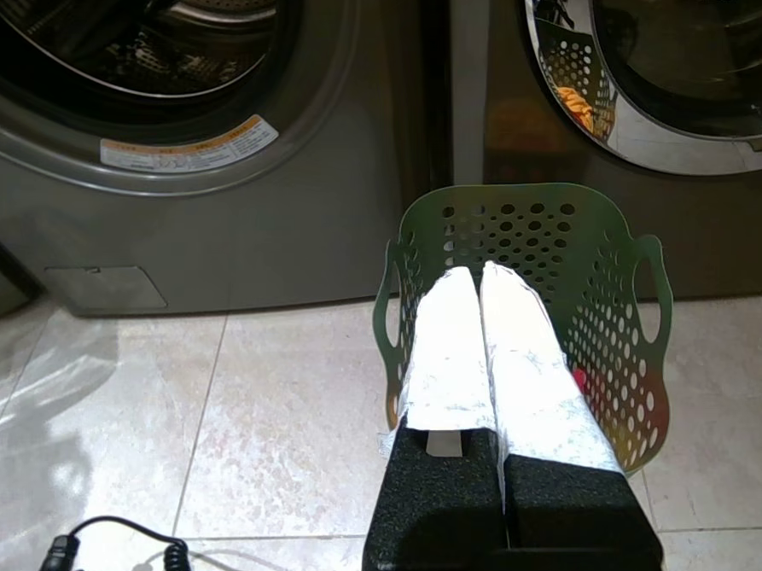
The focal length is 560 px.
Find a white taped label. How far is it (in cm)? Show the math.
Pixel: (193, 157)
Endpoints: (103, 162), (277, 134)
Size in pixels = √((277 - 103)² + (162 - 134)²) = 176 px
True size ≈ 25.0 cm
Distance from the camera = focal length × true size / size in pixels = 560 × 25.0 / 176 = 79.5 cm
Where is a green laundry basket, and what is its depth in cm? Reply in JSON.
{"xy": [542, 228], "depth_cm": 78.8}
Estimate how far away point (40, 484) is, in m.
0.840
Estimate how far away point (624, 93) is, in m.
0.658
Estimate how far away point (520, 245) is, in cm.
81.2
